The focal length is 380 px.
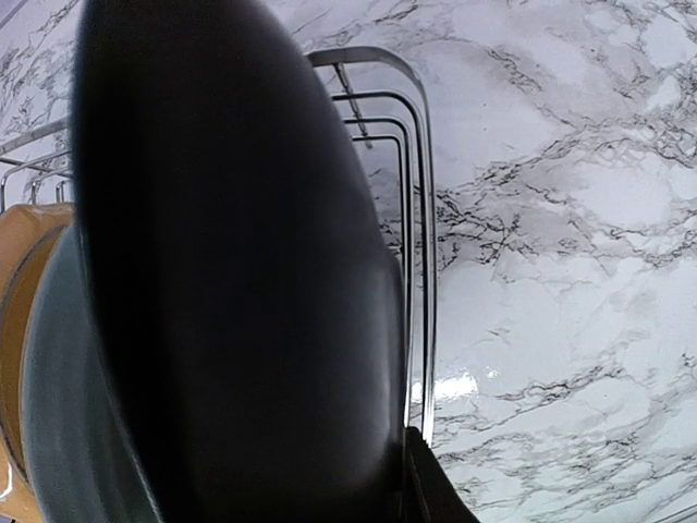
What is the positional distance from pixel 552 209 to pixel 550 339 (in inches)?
3.38

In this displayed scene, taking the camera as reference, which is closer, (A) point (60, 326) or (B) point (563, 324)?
(A) point (60, 326)

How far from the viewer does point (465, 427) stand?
0.795ft

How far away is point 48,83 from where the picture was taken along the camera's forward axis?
0.883 feet

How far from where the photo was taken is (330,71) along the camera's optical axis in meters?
0.220

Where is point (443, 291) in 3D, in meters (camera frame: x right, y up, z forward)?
(0.065, -0.021, 0.230)

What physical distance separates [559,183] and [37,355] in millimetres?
257

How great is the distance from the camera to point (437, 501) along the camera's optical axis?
0.200 feet

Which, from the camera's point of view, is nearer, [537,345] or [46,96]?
[537,345]

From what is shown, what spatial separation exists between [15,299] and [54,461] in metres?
0.089

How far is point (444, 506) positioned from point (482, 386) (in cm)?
19.6

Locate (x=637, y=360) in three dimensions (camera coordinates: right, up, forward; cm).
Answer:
(21.9, -7.4, 20.8)

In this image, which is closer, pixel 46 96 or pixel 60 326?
pixel 60 326

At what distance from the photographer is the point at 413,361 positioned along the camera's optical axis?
241 millimetres

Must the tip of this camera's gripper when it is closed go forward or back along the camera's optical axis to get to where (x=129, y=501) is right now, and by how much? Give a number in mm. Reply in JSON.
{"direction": "back", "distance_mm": 23}

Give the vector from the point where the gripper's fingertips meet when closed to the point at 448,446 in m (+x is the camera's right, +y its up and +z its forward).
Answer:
(0.078, -0.088, 0.154)

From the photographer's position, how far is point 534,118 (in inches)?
7.87

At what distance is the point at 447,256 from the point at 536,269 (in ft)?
0.195

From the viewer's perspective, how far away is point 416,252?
229mm

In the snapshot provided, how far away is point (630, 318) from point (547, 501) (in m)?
0.171

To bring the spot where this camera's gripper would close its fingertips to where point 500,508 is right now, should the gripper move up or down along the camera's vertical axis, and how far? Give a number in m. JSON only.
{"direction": "down", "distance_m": 0.159}

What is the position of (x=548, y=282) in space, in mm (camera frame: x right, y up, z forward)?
(134, -15, 215)

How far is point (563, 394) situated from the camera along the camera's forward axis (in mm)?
224

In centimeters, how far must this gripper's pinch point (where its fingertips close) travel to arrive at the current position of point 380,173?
16.8

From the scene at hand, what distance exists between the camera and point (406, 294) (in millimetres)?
232

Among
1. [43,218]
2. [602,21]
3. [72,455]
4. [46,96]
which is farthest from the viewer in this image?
[46,96]

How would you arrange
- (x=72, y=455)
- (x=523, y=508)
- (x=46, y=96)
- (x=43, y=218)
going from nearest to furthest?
(x=72, y=455) < (x=43, y=218) < (x=523, y=508) < (x=46, y=96)
